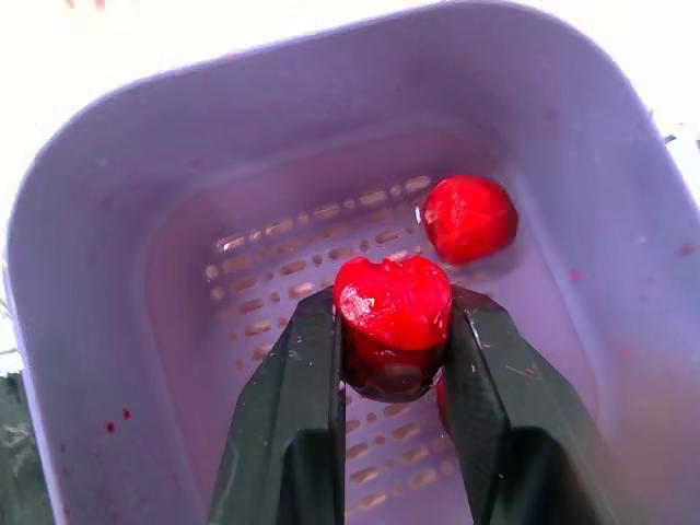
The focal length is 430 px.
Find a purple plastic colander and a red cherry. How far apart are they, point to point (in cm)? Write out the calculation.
Purple plastic colander: at (212, 191), depth ≈ 13.7 cm
Red cherry: at (470, 216), depth ≈ 13.2 cm
Offset across the image ≈ 8.1 cm
Depth offset = 13.7 - 13.2 = 0.5 cm
Distance = √(offset across the image² + depth offset²) = √(8.1² + 0.5²) = 8.1 cm
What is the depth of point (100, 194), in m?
0.103
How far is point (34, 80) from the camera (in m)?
0.151
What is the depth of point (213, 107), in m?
0.100
